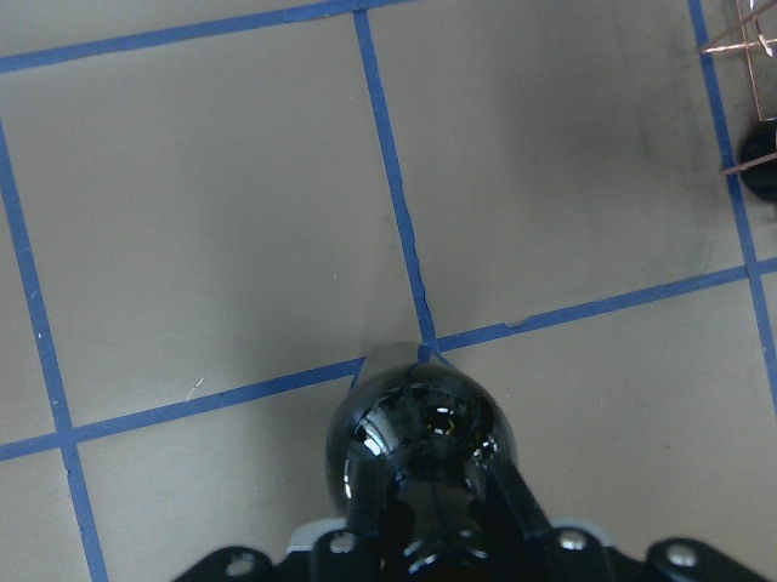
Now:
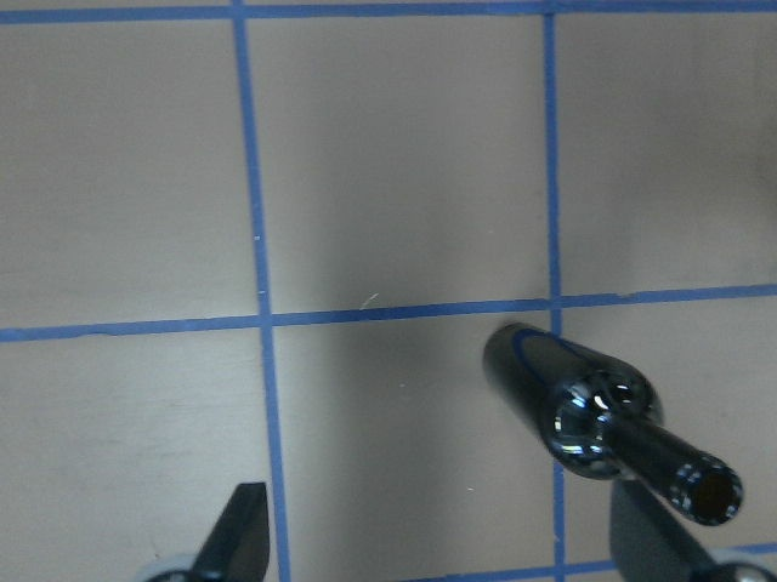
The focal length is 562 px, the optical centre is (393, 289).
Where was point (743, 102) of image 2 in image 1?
[608, 72]
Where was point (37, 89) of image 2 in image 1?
out of view
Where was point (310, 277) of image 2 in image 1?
[114, 372]
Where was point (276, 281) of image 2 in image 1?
[71, 386]
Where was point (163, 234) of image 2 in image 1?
out of view
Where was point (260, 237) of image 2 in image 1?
[43, 333]
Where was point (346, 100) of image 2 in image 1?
[124, 149]
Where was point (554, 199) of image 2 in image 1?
[404, 223]
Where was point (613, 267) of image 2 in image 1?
[494, 292]
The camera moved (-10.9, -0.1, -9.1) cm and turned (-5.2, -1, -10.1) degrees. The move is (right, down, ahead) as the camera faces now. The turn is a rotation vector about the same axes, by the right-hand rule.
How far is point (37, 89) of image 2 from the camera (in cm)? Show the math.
Match in image 1: out of view, so can't triangulate
Depth ≈ 42.1 cm
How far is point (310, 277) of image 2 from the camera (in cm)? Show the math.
Match in image 1: (114, 372)
Lens distortion: small
Without the rotation = (114, 372) rotated by (5.2, 1, 10.1) degrees = (122, 272)
Disparity in x = 122 − 310 = -188 px
Pixels from centre = 122 − 393 = -271 px
Depth = (focal length × move right − pixels from centre × move ahead) / disparity = (562 × (-10.9) − (-271) × (-9.1)) / (-188) = (-6125.8 − 2466.1) / (-188) = -8591.9 / (-188) = 45.7 cm
